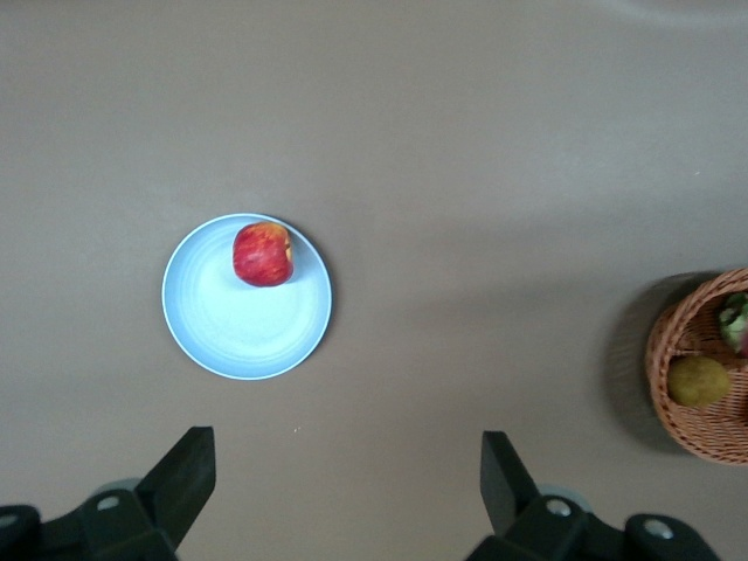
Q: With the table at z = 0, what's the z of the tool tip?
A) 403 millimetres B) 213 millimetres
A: A)
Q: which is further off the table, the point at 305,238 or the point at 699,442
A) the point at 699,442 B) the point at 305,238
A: A)
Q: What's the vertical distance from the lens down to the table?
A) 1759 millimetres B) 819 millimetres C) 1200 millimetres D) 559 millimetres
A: D)
